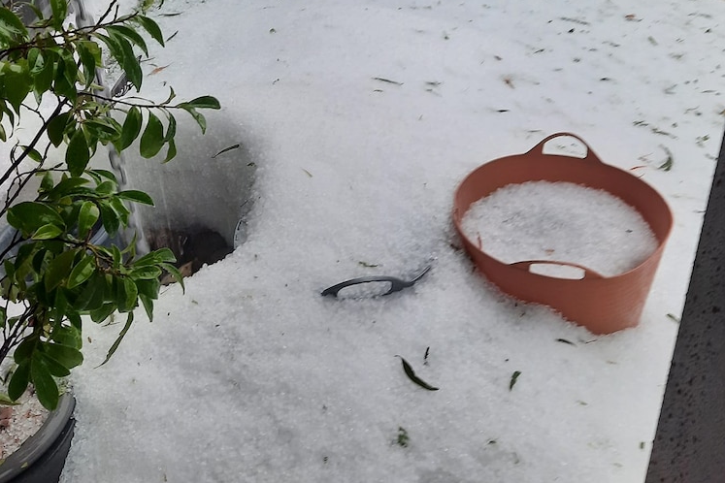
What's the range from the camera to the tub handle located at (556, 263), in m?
1.732 m
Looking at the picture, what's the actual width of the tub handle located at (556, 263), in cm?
18.9 cm
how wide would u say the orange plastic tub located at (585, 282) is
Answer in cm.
43.3 cm
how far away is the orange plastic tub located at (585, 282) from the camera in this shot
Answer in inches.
68.5 in
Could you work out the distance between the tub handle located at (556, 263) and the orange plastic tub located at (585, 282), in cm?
7.1 cm
